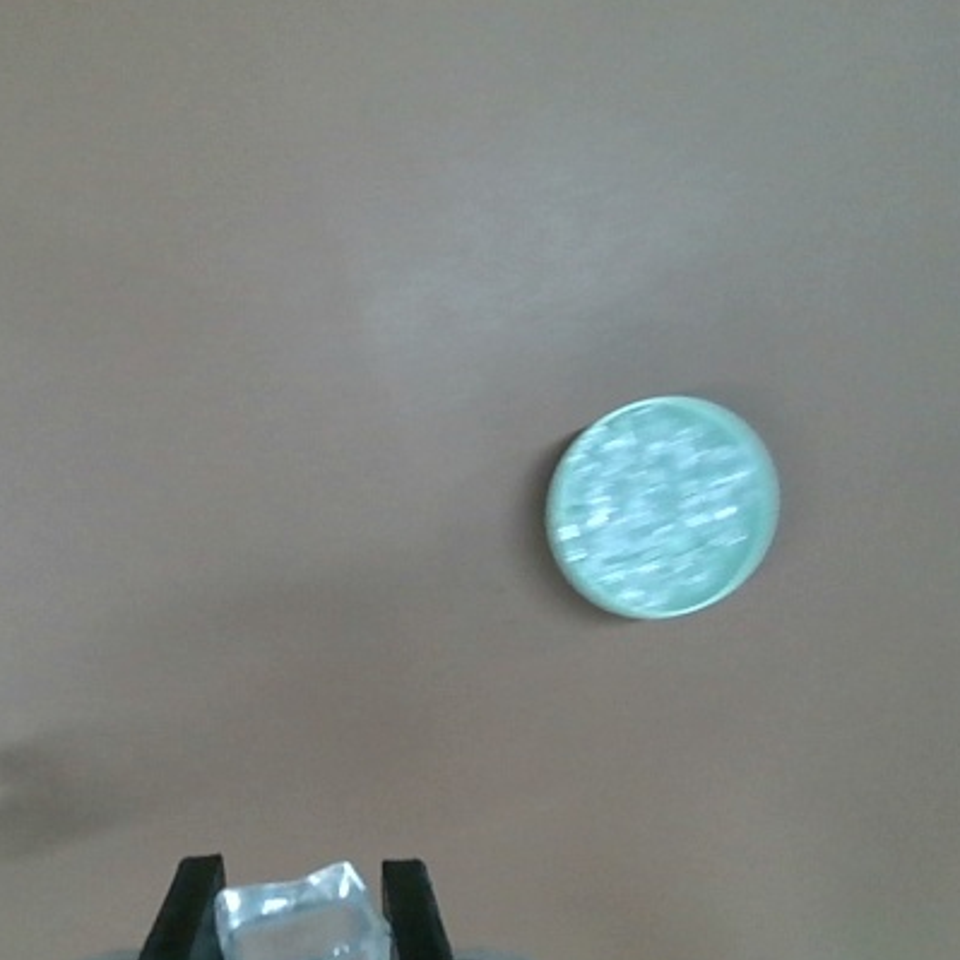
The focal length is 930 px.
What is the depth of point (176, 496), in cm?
61.9
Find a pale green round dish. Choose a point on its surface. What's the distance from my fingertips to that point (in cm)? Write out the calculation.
Where the fingertips would meet: at (304, 908), depth ≈ 16.4 cm
Pale green round dish: at (662, 494), depth ≈ 57.7 cm
Ahead = object depth - fingertip depth = 57.7 - 16.4 = 41.3 cm
Right of the fingertips ≈ 19.5 cm
Down from the fingertips ≈ -10.6 cm
Total distance = √(ahead² + right² + down²) = √(41.3² + 19.5² + (-10.6)²) = 46.9 cm
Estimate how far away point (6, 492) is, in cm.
61.9
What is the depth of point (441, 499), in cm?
61.8
